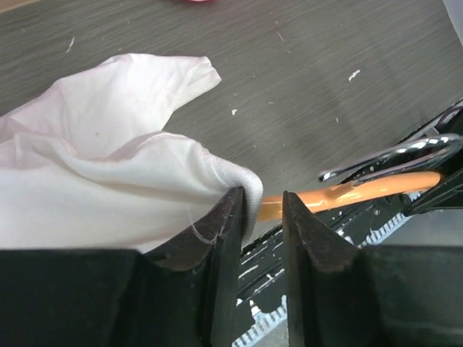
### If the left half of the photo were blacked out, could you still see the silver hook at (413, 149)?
yes

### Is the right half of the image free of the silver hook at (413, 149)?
no

